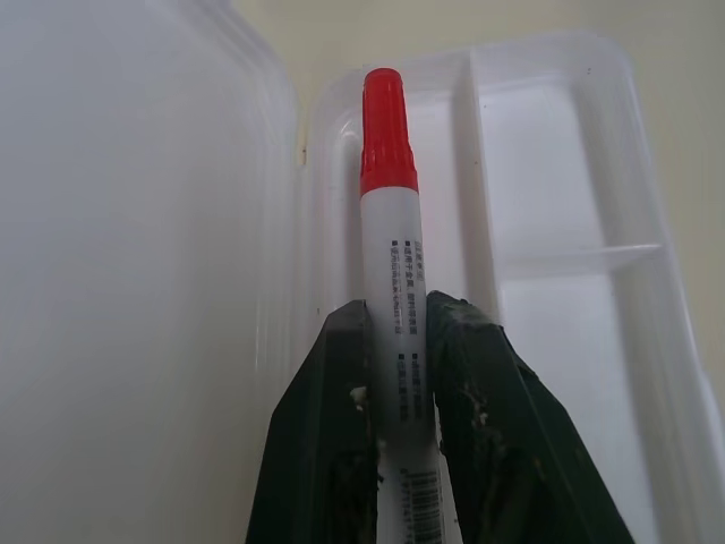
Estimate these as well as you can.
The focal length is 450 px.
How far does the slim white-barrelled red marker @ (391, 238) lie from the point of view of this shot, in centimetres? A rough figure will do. Depth: 9 centimetres.
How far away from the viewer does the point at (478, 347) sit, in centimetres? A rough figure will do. Roughly 7 centimetres from the viewpoint.
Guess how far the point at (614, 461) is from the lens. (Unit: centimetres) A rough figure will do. It's roughly 11 centimetres from the lens.
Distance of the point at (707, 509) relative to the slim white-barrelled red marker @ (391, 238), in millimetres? Looks like 98 millimetres.
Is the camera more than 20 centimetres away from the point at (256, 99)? No
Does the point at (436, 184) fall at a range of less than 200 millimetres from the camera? Yes
